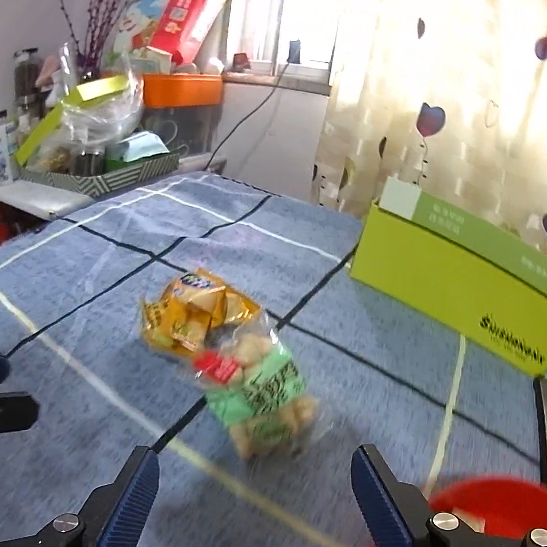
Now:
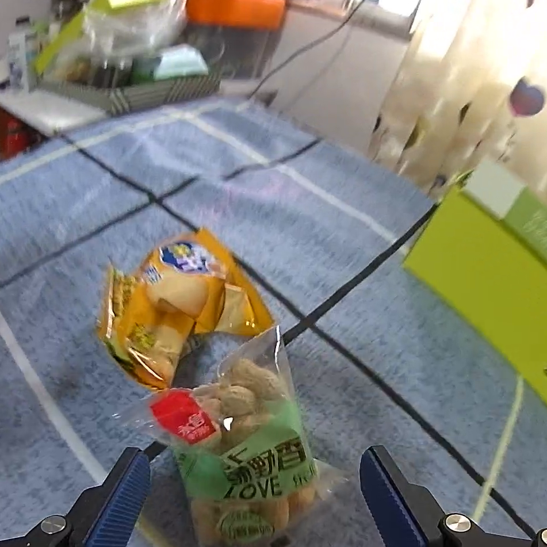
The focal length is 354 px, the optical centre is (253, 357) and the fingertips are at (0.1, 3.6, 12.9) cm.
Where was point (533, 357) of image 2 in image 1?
[468, 317]
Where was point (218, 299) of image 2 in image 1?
[223, 303]
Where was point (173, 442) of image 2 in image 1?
[213, 386]
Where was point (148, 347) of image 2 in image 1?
[185, 334]
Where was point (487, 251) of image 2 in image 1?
[407, 245]
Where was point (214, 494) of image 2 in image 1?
[244, 419]
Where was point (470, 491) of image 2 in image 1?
[435, 412]
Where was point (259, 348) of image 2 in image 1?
[255, 323]
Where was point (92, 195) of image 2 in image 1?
[105, 259]
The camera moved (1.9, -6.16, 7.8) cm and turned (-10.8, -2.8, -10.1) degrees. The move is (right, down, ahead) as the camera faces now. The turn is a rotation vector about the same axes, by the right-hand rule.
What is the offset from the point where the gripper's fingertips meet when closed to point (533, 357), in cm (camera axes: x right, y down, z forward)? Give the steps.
Same point in image 1: (468, 317)
Lens distortion: large, but it has little effect on this depth
Corrected for the turn = (468, 317) rotated by (10.8, 2.8, 10.1) degrees = (509, 288)
Disparity in y = 288 − 357 = -69 px
Pixels from centre = 288 − 357 = -69 px
Depth = (focal length × move down − pixels from centre × move ahead) / disparity = (354 × (-6.16) − (-69) × 7.8) / (-69) = (-2180.64 − (-538.2)) / (-69) = -1642.44 / (-69) = 23.8 cm
Right of the camera ≈ 24.5 cm
Down from the camera ≈ 0.0 cm
Offset = (right, down, depth) − fingertips = (24.5, 0.0, 23.8) − (0.1, 3.6, 12.9) = (24.4, -3.6, 10.9) cm
Between the fingers? no
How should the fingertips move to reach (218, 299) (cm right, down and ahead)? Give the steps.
Same point in image 1: (223, 303)
Lens distortion: small
Corrected for the turn = (223, 303) rotated by (10.8, 2.8, 10.1) degrees = (256, 229)
Disparity in y = 229 − 299 = -70 px
Pixels from centre = 229 − 357 = -128 px
Depth = (focal length × move down − pixels from centre × move ahead) / disparity = (354 × (-6.16) − (-128) × 7.8) / (-70) = (-2180.64 − (-998.4)) / (-70) = -1182.24 / (-70) = 16.9 cm
Right of the camera = (x − centre x) × depth / focal length = (218 − 253) × 16.9 / 354 = -1.7 cm
Down from the camera = (y − centre y) × depth / focal length = (299 − 357) × 16.9 / 354 = -2.8 cm
Offset = (right, down, depth) − fingertips = (-1.7, -2.8, 16.9) − (0.1, 3.6, 12.9) = (-1.8, -6.4, 4.0) cm
Between the fingers? no
